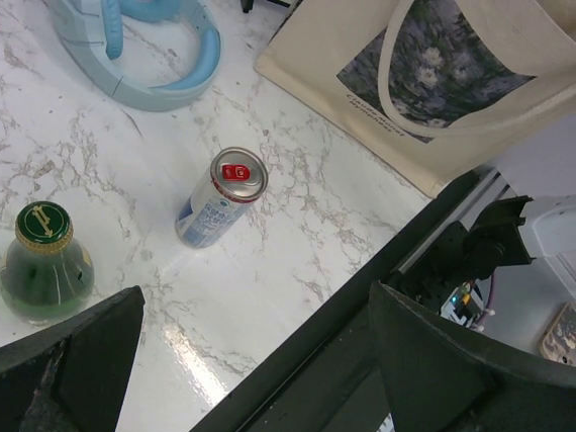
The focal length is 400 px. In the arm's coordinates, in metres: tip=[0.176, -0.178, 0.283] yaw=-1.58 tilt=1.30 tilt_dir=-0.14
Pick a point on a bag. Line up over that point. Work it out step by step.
Bag: pixel (438, 83)
Where the gripper would land: (140, 363)
Error right in the picture ≈ 0.277 m
Error up in the picture ≈ 0.307 m
Picture right, in the arm's axes = (cos(yaw), sin(yaw)) = (cos(-1.58), sin(-1.58)) = (-0.009, -1.000)
Picture up, in the arm's axes = (-sin(yaw), cos(yaw)) = (1.000, -0.009)
Move = error right × picture right + error up × picture up = 0.277 × (-0.009, -1.000) + 0.307 × (1.000, -0.009) = (0.305, -0.280) m
New position = tip + move = (0.176, -0.178) + (0.305, -0.280) = (0.481, -0.458) m
Length of the move = √(0.305² + (-0.280)²) = 0.414 m
Lined up before moving (within 0.02 m)? 0.414 ≥ 0.02, so no
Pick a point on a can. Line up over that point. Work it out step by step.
Can: pixel (235, 179)
Where the gripper would land: (140, 363)
Error right in the picture ≈ 0.044 m
Error up in the picture ≈ 0.140 m
Picture right, in the arm's axes = (cos(yaw), sin(yaw)) = (cos(-1.58), sin(-1.58)) = (-0.009, -1.000)
Picture up, in the arm's axes = (-sin(yaw), cos(yaw)) = (1.000, -0.009)
Move = error right × picture right + error up × picture up = 0.044 × (-0.009, -1.000) + 0.140 × (1.000, -0.009) = (0.140, -0.045) m
New position = tip + move = (0.176, -0.178) + (0.140, -0.045) = (0.316, -0.223) m
Length of the move = √(0.140² + (-0.045)²) = 0.147 m
Lined up before moving (within 0.02 m)? 0.147 ≥ 0.02, so no
